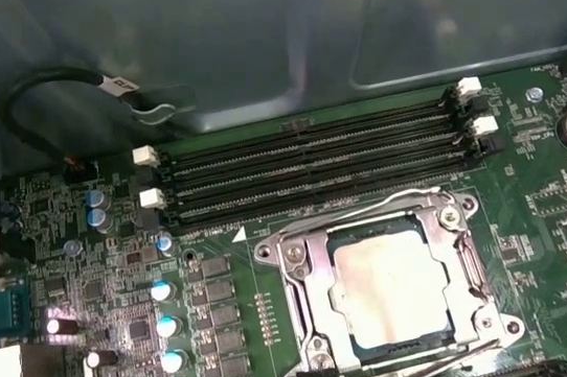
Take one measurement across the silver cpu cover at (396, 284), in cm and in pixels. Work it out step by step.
Real size ≈ 8.3 cm
Edges: (291, 314), (479, 261)
Size in the image = √((479 − 291)² + (314 − 261)²) = 195 px
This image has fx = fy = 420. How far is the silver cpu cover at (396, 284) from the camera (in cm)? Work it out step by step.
Depth = focal length × real size / size in the image = 420 × 8.3 / 195 = 17.9 cm
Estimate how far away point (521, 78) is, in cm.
20.5
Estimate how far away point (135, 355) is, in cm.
17.0
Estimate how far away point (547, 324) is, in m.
0.173
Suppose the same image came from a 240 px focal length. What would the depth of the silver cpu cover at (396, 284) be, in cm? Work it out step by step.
Depth = focal length × real size / size in the image = 240 × 8.3 / 195 = 10.2 cm
